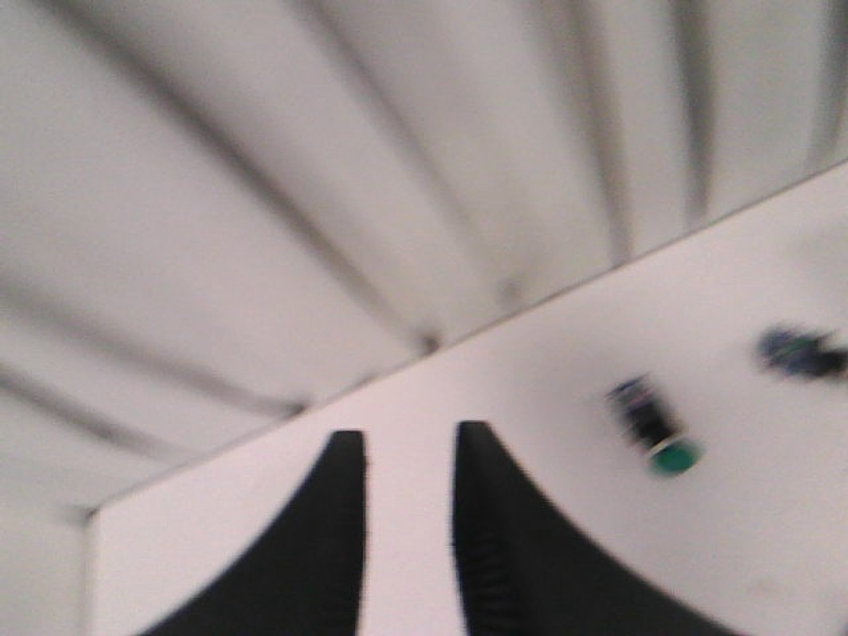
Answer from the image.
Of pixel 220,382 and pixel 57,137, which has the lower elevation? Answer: Pixel 220,382 is lower.
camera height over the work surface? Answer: It's 560mm up.
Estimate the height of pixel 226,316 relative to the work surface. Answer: It's 211mm up.
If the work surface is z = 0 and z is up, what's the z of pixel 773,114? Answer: Its height is 125mm.
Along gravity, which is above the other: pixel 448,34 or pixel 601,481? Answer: It's pixel 448,34.
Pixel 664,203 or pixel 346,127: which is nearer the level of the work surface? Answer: Pixel 664,203 is lower.
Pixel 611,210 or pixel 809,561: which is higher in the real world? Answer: It's pixel 611,210.
